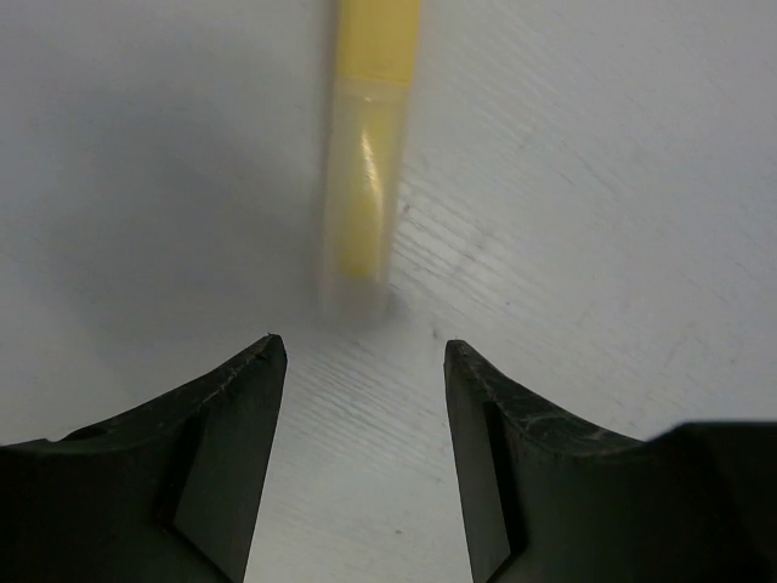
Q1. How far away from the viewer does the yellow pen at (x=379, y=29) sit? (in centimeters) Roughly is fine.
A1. 14

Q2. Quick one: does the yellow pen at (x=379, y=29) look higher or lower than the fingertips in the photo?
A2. higher

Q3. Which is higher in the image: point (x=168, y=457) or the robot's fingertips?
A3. the robot's fingertips

